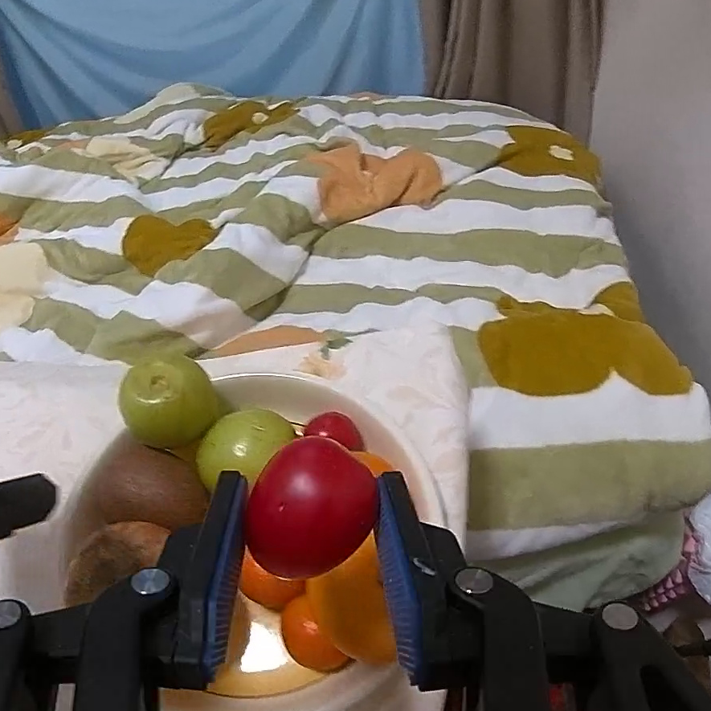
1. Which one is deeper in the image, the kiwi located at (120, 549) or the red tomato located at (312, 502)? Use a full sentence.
Of the red tomato located at (312, 502) and the kiwi located at (120, 549), the one sitting further away is the kiwi.
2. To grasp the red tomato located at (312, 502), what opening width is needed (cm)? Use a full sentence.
The span of the red tomato located at (312, 502) from edge to edge is 2.8 centimetres.
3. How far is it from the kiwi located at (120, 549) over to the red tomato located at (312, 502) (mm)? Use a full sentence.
Measured in 3D, the distance from the kiwi located at (120, 549) to the red tomato located at (312, 502) is 132 millimetres.
